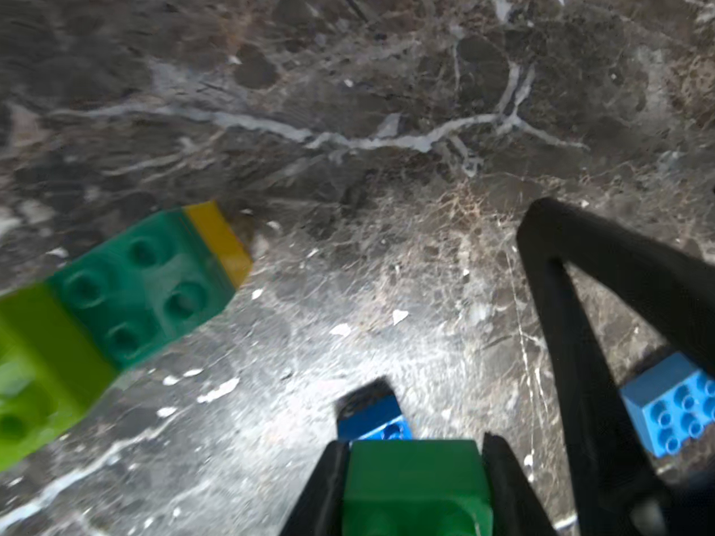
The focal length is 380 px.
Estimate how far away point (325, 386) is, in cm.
18.1
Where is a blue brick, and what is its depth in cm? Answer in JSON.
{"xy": [675, 398], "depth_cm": 20.6}
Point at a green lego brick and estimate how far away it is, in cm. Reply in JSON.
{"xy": [418, 505], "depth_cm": 7.0}
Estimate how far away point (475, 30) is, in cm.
17.7
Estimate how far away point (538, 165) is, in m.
0.193
